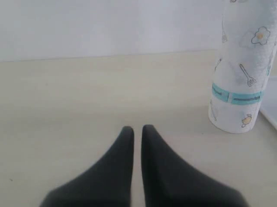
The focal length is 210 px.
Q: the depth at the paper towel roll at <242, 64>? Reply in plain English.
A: Roughly 12.1 inches from the viewpoint.
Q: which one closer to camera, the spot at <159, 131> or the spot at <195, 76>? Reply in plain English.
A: The spot at <159, 131> is closer to the camera.
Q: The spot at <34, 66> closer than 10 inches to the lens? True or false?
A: false
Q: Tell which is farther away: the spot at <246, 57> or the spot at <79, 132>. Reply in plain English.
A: I think the spot at <79, 132>.
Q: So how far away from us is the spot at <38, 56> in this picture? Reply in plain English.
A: I'd say 26.4 inches.
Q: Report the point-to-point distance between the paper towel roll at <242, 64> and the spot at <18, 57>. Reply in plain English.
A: Close to 25.1 inches.
